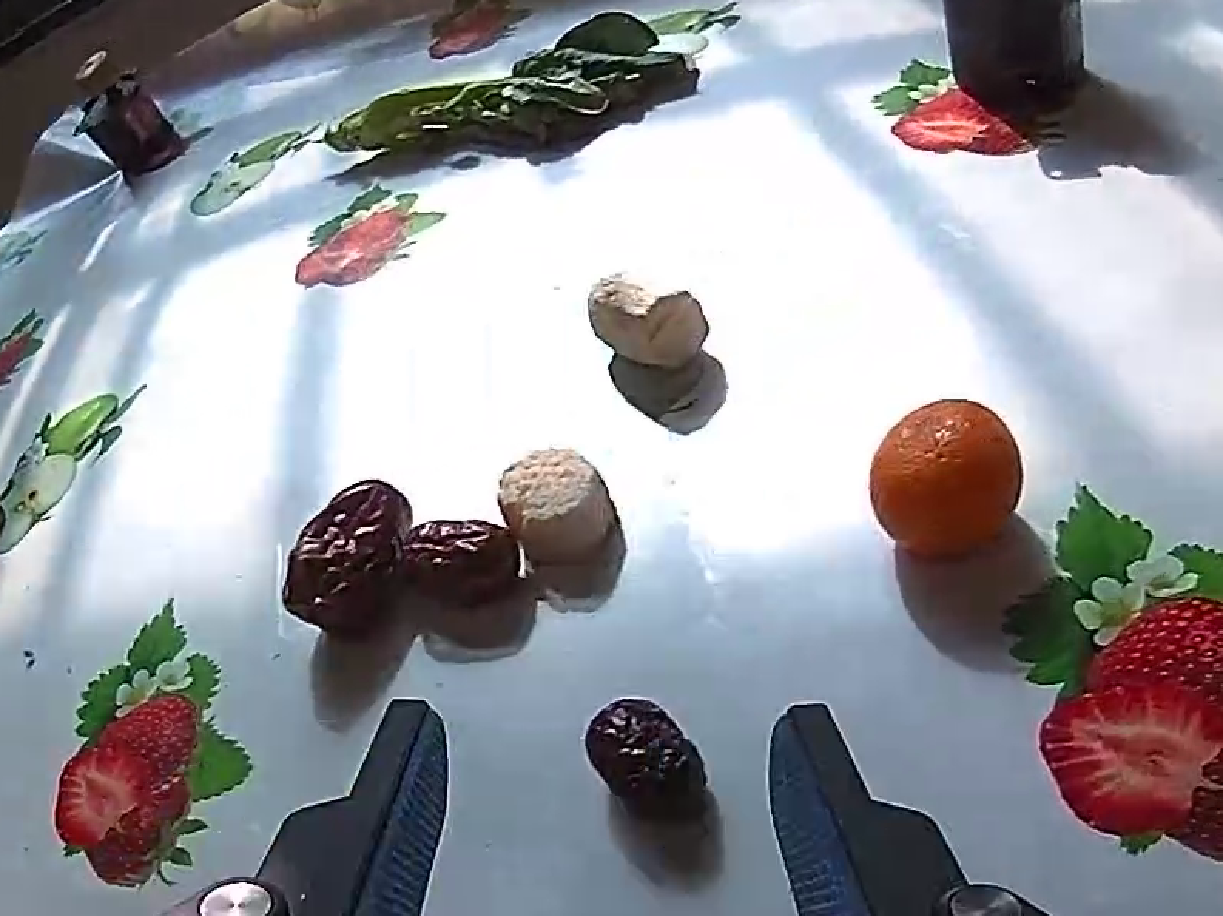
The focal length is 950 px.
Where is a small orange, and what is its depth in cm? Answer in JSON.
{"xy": [944, 468], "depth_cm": 18.8}
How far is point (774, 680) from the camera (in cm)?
19.9
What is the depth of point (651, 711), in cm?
18.9
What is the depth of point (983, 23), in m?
0.309
